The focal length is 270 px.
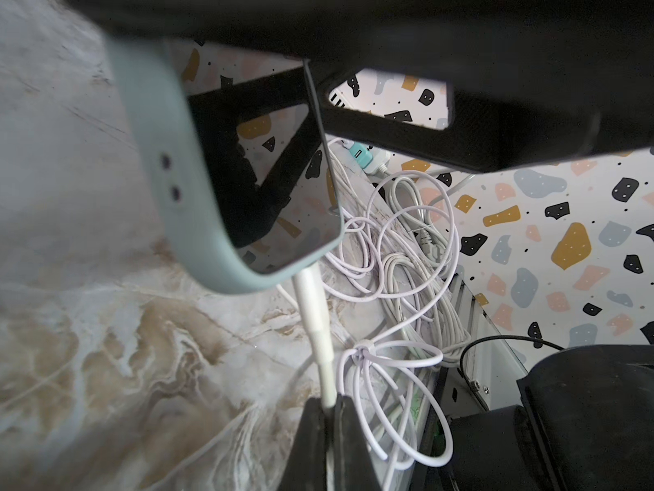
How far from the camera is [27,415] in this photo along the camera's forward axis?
0.092 m

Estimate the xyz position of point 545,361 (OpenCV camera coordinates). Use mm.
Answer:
(143, 71, 174)

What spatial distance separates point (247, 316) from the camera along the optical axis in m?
0.165

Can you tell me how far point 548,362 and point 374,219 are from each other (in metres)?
0.204

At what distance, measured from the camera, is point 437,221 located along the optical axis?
0.449m

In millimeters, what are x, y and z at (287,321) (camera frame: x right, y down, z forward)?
(-26, 47, 182)

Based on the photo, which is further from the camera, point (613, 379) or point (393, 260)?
point (393, 260)

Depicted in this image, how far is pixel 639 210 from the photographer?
1.113 ft

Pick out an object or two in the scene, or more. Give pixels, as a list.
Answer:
- white charging cable (312,305)

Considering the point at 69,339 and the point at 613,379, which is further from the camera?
the point at 613,379

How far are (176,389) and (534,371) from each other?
0.216 meters

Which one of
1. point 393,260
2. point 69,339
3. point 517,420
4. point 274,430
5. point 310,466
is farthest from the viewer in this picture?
point 393,260

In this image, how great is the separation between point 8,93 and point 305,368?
0.208 m

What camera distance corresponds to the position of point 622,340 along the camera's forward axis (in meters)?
0.376

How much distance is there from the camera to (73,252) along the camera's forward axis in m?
0.125

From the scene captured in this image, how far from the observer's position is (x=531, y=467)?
0.537 ft

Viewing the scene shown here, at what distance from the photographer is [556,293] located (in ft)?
1.317

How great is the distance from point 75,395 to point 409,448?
178mm
